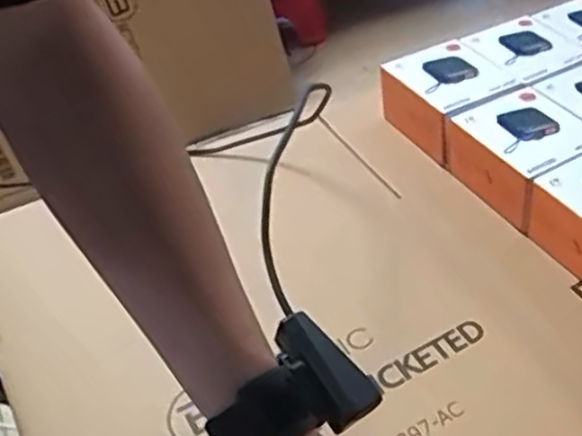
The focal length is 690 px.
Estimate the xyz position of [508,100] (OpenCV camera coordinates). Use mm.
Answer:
(205, -112, 631)

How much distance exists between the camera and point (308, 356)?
0.39 m

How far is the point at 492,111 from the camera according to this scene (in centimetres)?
62.3

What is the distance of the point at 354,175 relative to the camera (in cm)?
68.2

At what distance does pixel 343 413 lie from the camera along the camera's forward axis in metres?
0.38

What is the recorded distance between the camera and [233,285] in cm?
36.4

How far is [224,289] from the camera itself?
35.8 centimetres

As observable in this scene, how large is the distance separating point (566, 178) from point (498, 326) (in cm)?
13.8

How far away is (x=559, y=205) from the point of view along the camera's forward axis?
1.725 feet

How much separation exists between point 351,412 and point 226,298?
0.09 m

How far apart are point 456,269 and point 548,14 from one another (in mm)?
344

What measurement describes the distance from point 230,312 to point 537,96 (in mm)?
412

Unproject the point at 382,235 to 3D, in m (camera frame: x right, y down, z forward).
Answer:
(0.083, 0.015, 0.613)

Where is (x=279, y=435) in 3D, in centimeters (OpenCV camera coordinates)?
(-0.4, 10.6, 34.0)

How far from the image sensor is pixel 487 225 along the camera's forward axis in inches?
23.72

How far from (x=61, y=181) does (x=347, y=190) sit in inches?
13.39

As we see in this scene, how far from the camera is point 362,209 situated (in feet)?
2.10

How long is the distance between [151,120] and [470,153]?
0.34 metres
